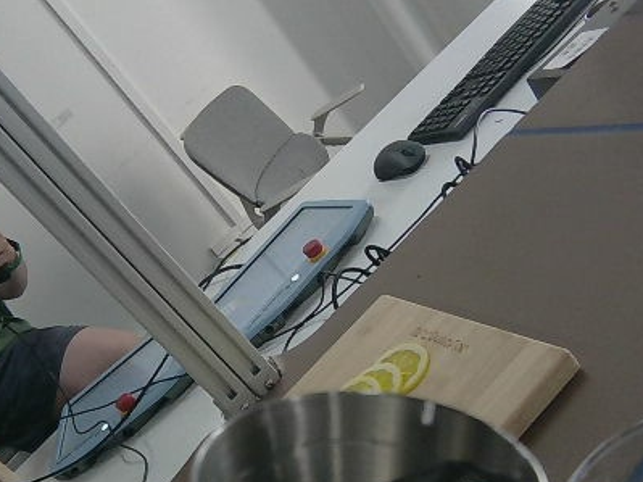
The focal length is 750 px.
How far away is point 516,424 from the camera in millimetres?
475

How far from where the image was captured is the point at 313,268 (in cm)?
107.6

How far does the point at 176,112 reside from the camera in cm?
265.3

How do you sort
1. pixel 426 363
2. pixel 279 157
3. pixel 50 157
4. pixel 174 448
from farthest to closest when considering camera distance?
pixel 279 157, pixel 174 448, pixel 50 157, pixel 426 363

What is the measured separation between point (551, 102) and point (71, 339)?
41.95 inches

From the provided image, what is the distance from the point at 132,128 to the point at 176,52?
1.006ft

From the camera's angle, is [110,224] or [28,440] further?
[28,440]

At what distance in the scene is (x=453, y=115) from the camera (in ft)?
4.063

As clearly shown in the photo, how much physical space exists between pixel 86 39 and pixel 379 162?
1591 millimetres

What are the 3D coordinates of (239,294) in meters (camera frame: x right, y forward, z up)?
(-0.131, 1.188, -0.085)

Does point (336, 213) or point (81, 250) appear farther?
point (336, 213)

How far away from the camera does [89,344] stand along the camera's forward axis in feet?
4.814

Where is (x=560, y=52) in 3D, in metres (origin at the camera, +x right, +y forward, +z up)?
(0.317, 1.036, 0.250)

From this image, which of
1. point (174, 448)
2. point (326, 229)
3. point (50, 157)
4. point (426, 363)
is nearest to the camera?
point (426, 363)

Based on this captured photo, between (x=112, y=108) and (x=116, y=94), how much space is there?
52 mm

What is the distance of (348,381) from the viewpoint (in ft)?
1.962

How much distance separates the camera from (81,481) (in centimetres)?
108.3

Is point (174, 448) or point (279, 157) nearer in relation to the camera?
point (174, 448)

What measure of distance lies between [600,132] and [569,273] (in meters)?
0.197

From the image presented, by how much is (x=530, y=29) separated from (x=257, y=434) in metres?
1.198

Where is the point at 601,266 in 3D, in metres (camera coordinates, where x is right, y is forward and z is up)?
(0.207, 0.563, -0.020)

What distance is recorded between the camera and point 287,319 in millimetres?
1051

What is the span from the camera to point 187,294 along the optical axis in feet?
2.204
